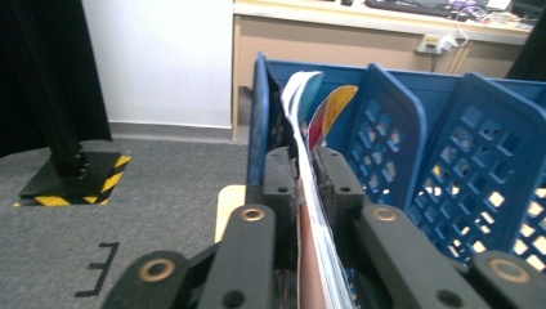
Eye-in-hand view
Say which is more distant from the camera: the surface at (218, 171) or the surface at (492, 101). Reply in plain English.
Out of the surface at (218, 171) and the surface at (492, 101), the one further from the camera is the surface at (218, 171).
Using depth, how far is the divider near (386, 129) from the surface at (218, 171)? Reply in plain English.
The surface at (218, 171) lies at a distance from the divider near (386, 129) of about 1.31 m.
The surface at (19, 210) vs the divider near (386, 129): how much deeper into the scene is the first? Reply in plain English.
The surface at (19, 210) is more remote from the camera than the divider near (386, 129) by 0.95 m.
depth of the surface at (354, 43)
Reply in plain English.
The surface at (354, 43) is at a depth of 1.43 m.
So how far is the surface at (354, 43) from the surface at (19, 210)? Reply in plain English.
The real-world distance between the surface at (354, 43) and the surface at (19, 210) is approximately 1.68 m.
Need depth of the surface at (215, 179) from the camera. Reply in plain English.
The surface at (215, 179) is at a depth of 1.38 m.
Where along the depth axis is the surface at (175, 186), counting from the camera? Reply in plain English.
The estimated depth of the surface at (175, 186) from the camera is 1.32 m.
